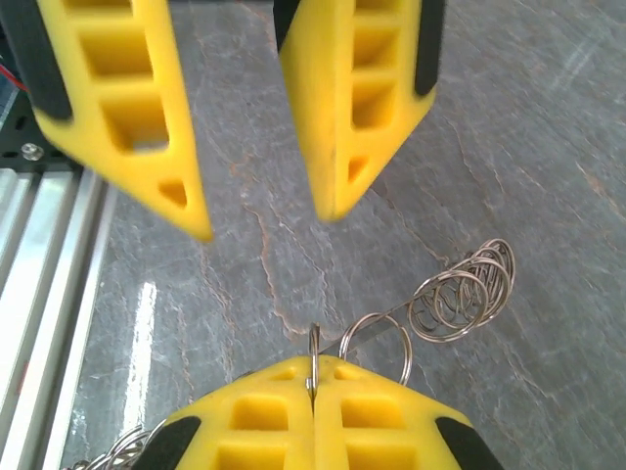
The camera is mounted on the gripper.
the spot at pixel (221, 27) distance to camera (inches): 16.2
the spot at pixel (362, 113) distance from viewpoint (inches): 3.8
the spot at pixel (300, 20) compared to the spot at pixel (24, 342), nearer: spot at pixel (300, 20)
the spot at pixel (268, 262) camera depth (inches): 10.6
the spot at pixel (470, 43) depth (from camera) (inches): 16.6
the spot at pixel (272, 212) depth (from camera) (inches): 11.5
